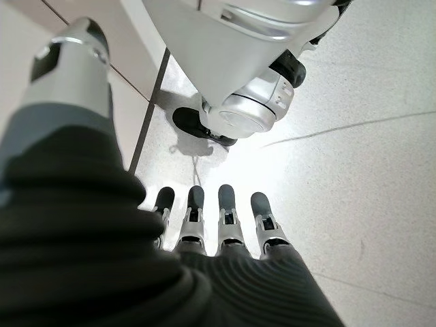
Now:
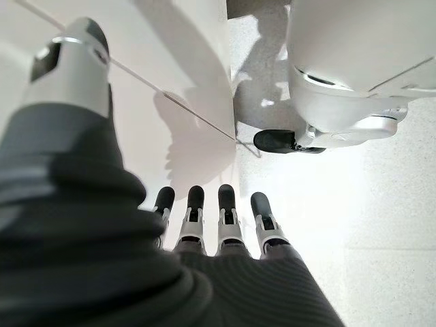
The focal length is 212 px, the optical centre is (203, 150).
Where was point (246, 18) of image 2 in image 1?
out of view
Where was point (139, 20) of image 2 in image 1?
out of view
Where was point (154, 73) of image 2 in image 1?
out of view
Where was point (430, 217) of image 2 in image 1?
[292, 234]
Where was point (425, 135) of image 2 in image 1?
[315, 163]
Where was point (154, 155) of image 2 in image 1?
out of view
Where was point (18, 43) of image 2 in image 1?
out of view
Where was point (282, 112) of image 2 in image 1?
hidden
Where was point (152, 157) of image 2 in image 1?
out of view
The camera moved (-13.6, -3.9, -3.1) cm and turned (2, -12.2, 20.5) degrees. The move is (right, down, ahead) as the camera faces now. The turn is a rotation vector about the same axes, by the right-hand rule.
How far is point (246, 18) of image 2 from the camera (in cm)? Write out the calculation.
In image 1: out of view, so can't triangulate
Depth ≈ 66.5 cm
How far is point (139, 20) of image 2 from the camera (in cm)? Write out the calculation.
In image 1: out of view, so can't triangulate
Depth ≈ 17.6 cm
